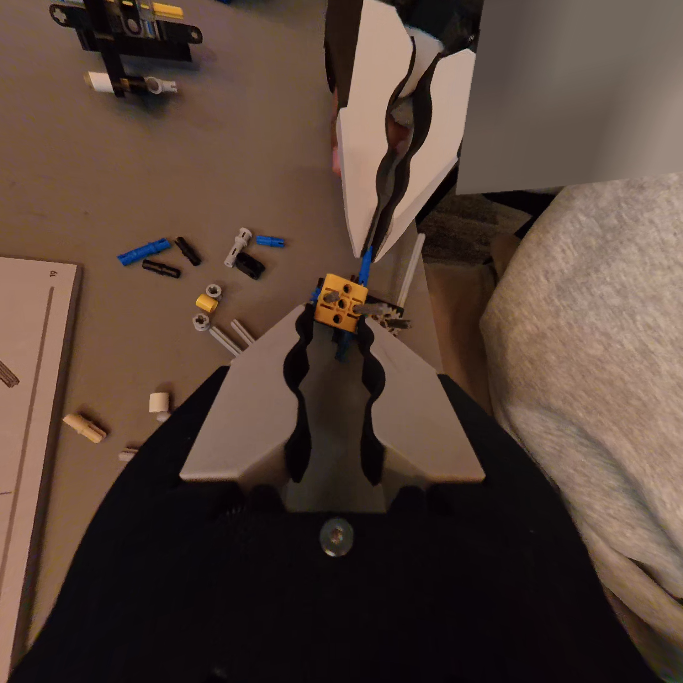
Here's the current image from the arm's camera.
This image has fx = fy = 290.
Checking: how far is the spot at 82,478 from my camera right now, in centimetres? 11.5 centimetres.
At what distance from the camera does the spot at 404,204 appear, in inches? 5.6 inches.
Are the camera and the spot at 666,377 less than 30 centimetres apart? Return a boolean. True
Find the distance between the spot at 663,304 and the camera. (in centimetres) 15.3 centimetres.
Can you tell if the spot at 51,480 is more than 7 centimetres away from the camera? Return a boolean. True
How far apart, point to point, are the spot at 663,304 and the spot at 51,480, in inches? 11.7 inches.
